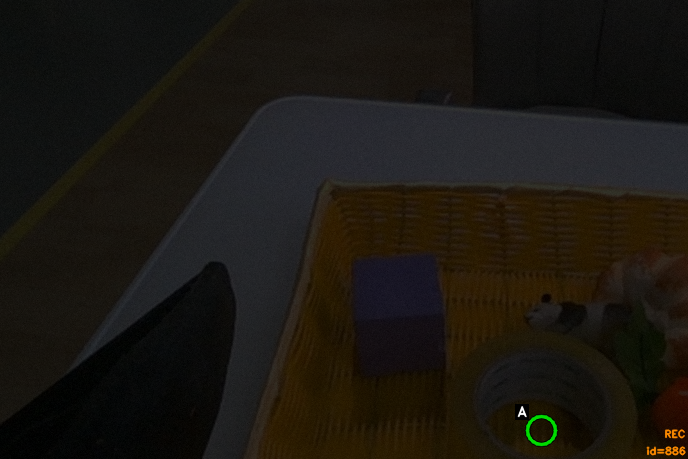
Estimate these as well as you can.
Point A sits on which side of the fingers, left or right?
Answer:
right
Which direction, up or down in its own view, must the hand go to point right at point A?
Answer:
down
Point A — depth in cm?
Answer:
46.1 cm
